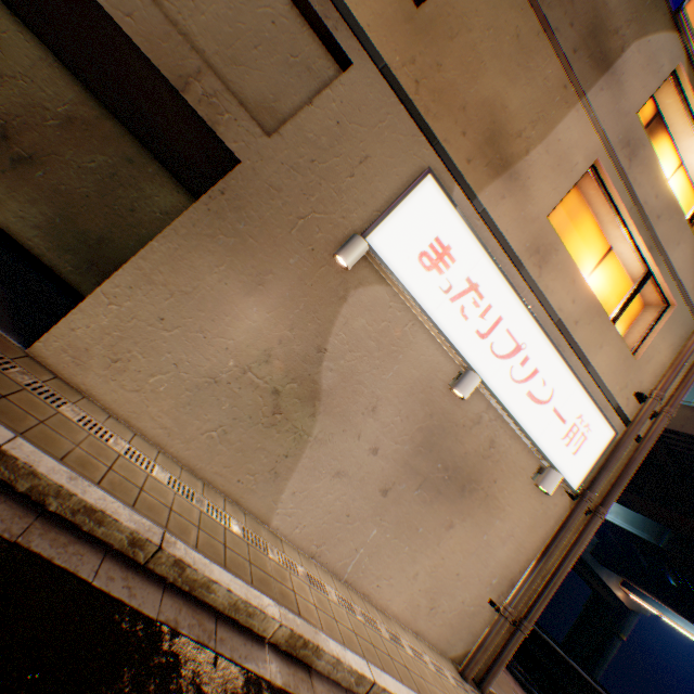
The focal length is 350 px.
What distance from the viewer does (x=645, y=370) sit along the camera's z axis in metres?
7.32

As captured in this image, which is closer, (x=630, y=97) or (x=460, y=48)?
(x=460, y=48)

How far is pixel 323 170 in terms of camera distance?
4719 millimetres

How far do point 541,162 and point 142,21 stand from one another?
6014mm

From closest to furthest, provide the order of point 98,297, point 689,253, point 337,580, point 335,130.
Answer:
point 98,297 → point 335,130 → point 337,580 → point 689,253

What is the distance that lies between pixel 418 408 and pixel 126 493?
3955 millimetres

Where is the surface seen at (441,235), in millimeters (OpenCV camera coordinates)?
(1408, -1649, 5148)

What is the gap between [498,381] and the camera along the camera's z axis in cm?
573

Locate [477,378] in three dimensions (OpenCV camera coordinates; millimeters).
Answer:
(2017, 494, 5355)

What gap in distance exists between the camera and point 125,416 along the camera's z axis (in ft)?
13.7

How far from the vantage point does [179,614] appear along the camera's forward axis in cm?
271

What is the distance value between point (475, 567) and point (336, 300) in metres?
5.36

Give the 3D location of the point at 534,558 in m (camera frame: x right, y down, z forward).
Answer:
(3.46, 3.92, 6.41)

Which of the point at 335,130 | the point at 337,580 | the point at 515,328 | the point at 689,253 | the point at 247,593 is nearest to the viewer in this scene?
the point at 247,593

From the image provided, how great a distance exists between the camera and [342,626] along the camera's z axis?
13.5ft

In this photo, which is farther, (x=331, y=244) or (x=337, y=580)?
(x=337, y=580)

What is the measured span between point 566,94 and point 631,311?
4.83 m

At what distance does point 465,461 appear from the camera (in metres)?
5.93

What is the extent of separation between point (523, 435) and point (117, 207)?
31.3ft

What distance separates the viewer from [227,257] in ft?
14.4

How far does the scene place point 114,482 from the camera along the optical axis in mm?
3092

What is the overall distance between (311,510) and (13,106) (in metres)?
9.72
